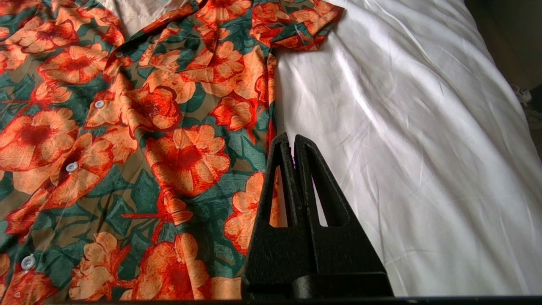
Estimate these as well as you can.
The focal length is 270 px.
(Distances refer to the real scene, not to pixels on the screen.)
Q1. Now find how far the point at (x=46, y=255) is from the point at (x=265, y=122). Reply in plain English.
A1. From the point at (x=265, y=122) to the point at (x=46, y=255) it is 10.6 inches.

Q2. Is the point at (x=265, y=122) more distant from the camera than 6.6 inches? True or false?
A2. True.

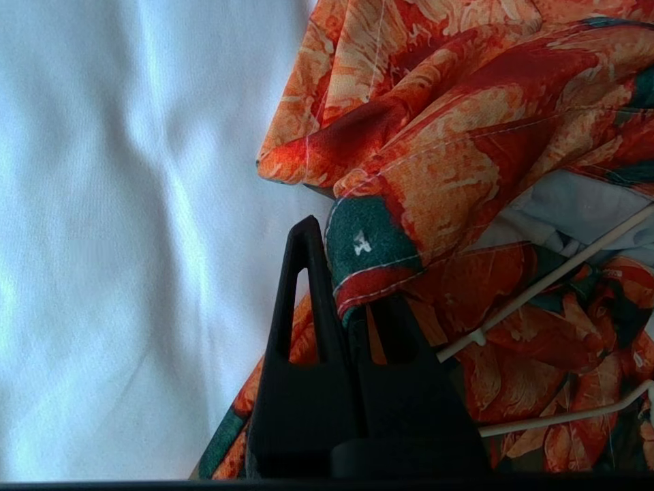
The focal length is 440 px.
Q3. Now find how far the point at (x=109, y=251) is from the point at (x=182, y=245). Reply in plain English.
A3. From the point at (x=182, y=245) to the point at (x=109, y=251) it is 0.9 inches.

Q4. Is the point at (x=182, y=245) more distant from the camera than 10 inches? True or false?
A4. False.

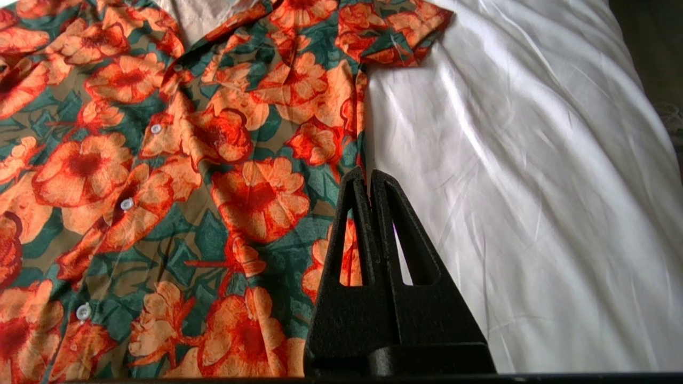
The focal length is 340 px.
Q5. Now find how far the point at (x=124, y=209) is from the point at (x=264, y=316). Reply in plain English.
A5. From the point at (x=264, y=316) to the point at (x=124, y=209) it is 7.8 inches.

Q6. Is the point at (x=381, y=91) more distant from the camera than 22 inches? True or false?
A6. False.

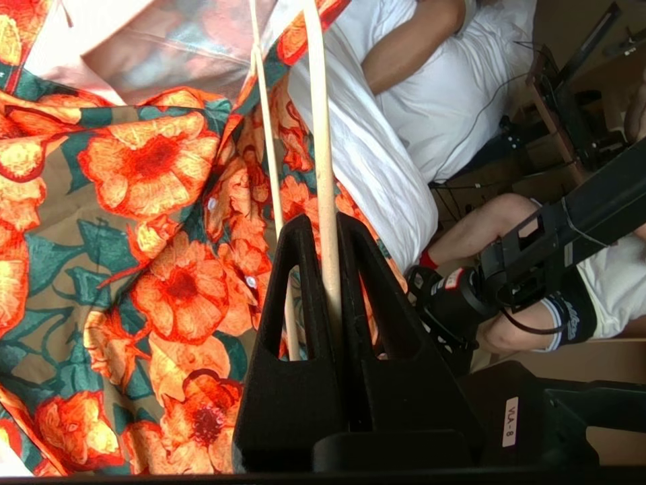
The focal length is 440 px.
Q7. Now find how far the point at (x=591, y=290) is from the point at (x=620, y=403). Reply in plain English.
A7. From the point at (x=620, y=403) to the point at (x=591, y=290) it is 54.4 inches.

Q8. Is the point at (x=126, y=304) more distant from the camera than 21 inches? True or false?
A8. False.

